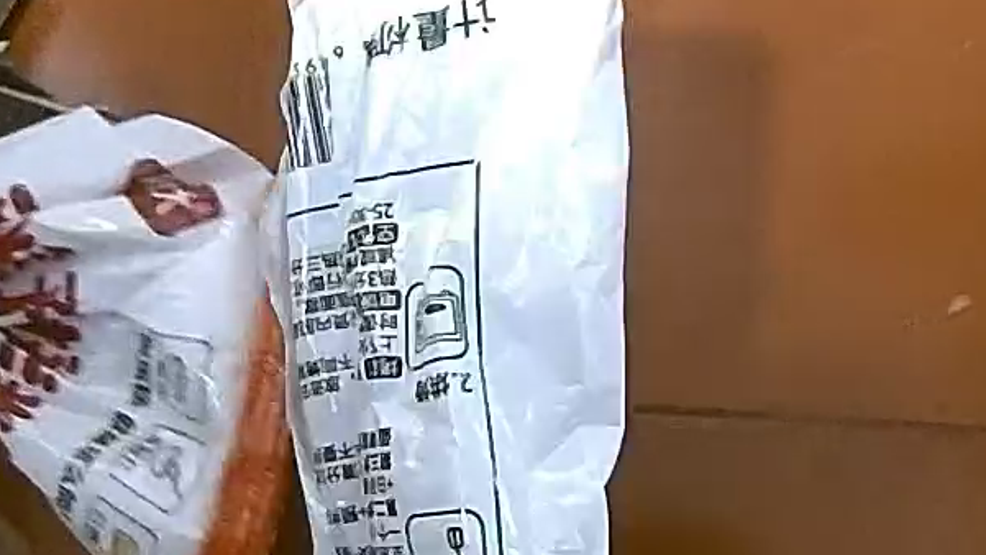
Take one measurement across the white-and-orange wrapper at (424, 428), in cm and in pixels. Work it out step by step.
Actual size ≈ 3.2 cm
Endpoints: (293, 427), (624, 430)
Apparent size = √((624 − 293)² + (430 − 427)²) = 331 px
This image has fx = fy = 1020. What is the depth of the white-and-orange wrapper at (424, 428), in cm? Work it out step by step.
Distance from the camera = focal length × actual size ÷ apparent size = 1020 × 3.2 ÷ 331 = 9.9 cm
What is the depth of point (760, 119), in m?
0.16
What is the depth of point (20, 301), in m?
0.15
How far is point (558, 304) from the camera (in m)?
0.09
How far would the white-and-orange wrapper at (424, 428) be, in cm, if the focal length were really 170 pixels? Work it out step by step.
Distance from the camera = focal length × actual size ÷ apparent size = 170 × 3.2 ÷ 331 = 1.6 cm
